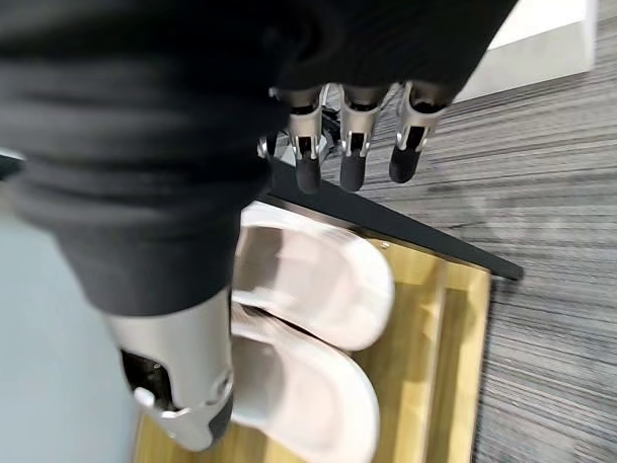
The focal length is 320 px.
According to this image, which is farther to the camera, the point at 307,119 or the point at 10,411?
the point at 10,411

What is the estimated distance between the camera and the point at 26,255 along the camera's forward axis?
28.1cm

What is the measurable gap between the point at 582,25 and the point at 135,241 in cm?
67.4

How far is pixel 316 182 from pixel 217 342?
0.11 meters

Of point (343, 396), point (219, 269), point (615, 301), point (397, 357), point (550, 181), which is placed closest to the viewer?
point (219, 269)

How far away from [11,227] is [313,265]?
0.28 metres

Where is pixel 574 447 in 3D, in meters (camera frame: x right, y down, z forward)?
(0.410, 0.332, 0.479)

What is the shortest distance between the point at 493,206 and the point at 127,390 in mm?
675

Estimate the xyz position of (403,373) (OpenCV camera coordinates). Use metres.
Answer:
(0.121, 0.181, 0.398)

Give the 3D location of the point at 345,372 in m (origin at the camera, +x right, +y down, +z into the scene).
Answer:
(0.029, 0.108, 0.237)

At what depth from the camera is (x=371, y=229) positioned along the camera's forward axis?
0.836 ft

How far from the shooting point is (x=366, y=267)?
0.800ft

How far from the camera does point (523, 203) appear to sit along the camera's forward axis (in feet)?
1.98

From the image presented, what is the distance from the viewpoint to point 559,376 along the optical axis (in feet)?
1.68

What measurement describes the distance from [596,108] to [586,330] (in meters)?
0.36

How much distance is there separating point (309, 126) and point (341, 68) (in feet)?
0.20

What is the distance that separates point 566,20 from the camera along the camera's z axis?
485 millimetres

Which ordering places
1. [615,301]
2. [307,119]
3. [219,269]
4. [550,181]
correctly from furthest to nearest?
1. [550,181]
2. [615,301]
3. [307,119]
4. [219,269]

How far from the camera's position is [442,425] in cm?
51.6

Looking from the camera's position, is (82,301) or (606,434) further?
(606,434)

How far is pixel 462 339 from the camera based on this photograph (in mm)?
531

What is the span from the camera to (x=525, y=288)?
57.2cm

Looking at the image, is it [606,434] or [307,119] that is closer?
[307,119]
